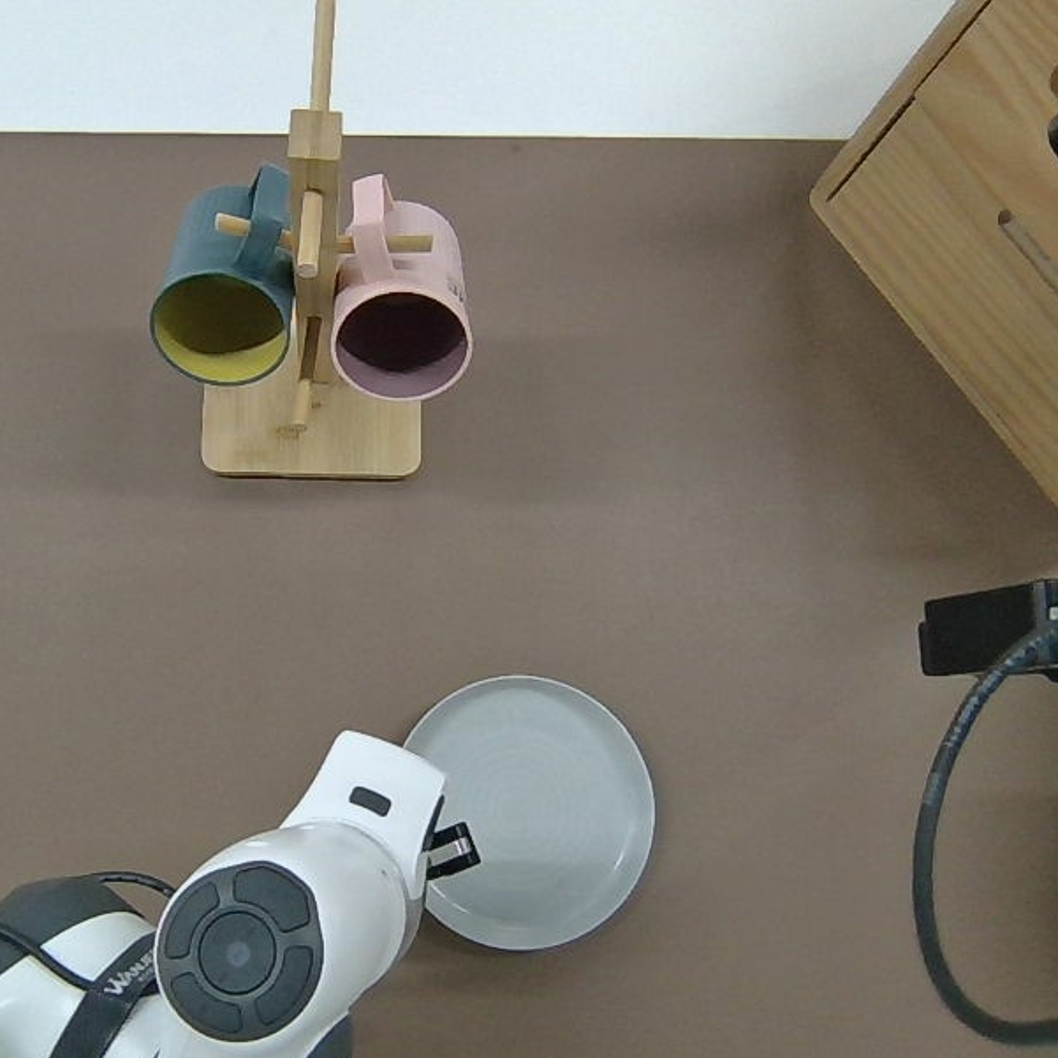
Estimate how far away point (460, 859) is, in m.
0.739
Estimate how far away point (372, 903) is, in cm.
54.4
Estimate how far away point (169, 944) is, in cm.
49.4
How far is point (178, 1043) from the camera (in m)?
0.495
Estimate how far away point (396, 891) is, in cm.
59.8
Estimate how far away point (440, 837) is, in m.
0.747
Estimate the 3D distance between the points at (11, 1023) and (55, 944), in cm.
3.7
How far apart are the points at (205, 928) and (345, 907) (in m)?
0.061
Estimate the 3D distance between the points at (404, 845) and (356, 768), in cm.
4.7
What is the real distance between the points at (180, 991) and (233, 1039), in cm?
2.8
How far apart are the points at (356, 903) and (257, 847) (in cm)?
4.9
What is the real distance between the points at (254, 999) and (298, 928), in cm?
3.2
